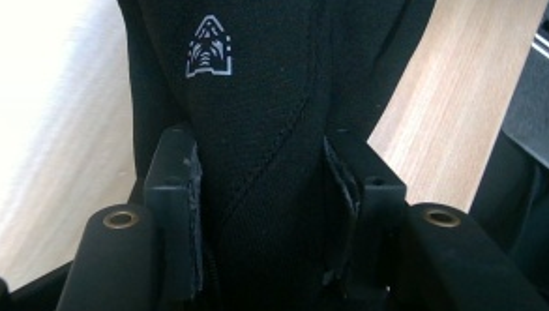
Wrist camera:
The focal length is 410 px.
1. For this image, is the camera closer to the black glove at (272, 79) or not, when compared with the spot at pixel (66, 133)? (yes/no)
Yes
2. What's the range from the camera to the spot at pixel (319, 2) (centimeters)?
9.6 centimeters
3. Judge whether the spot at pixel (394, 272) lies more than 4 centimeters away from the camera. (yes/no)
Yes
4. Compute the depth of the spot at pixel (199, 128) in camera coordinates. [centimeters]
9.3 centimeters
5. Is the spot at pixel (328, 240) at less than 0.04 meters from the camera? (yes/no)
No
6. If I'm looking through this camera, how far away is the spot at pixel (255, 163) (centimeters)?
9.1 centimeters
